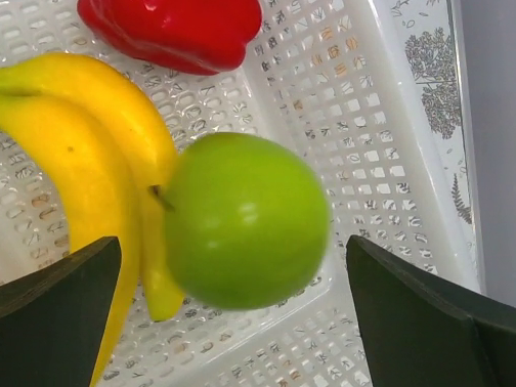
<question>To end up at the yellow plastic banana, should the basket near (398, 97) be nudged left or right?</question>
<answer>Left</answer>
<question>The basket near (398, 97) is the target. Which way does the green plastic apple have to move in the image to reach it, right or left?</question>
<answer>Right</answer>
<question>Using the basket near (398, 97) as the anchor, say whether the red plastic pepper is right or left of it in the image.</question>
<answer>Left</answer>
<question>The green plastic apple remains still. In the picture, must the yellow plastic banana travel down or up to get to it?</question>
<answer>Down</answer>
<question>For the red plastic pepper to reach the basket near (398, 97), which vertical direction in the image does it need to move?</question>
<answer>Down</answer>
